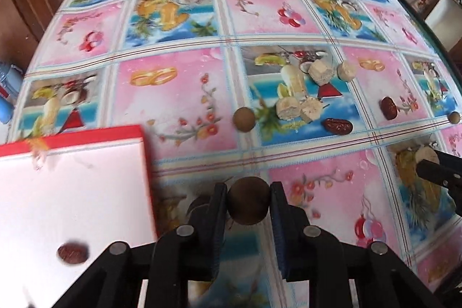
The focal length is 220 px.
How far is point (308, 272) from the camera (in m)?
0.07
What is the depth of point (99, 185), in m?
0.16
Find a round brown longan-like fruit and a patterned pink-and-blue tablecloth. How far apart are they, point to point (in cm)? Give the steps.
Round brown longan-like fruit: pixel (248, 201), depth: about 10.7 cm
Patterned pink-and-blue tablecloth: pixel (176, 83), depth: about 22.3 cm
Offset in the image plane: about 11.4 cm
Depth offset = 22.3 - 10.7 = 11.6 cm
Total distance = sqrt(offset in the image plane^2 + depth offset^2) = sqrt(11.4^2 + 11.6^2) = 16.3 cm
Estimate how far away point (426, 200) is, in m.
0.20
